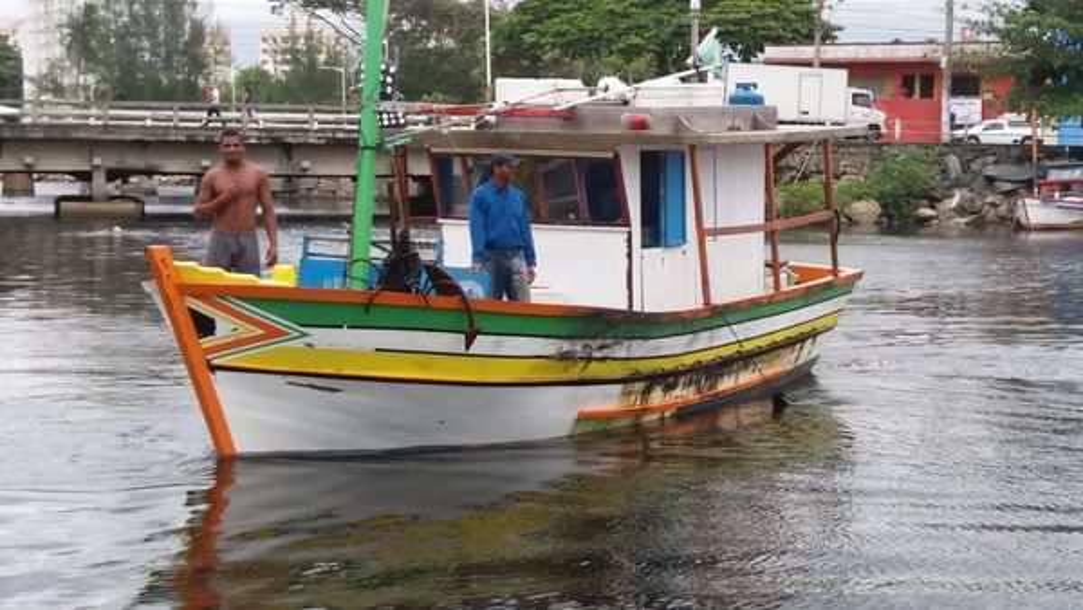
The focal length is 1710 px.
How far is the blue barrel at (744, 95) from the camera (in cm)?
1471.9
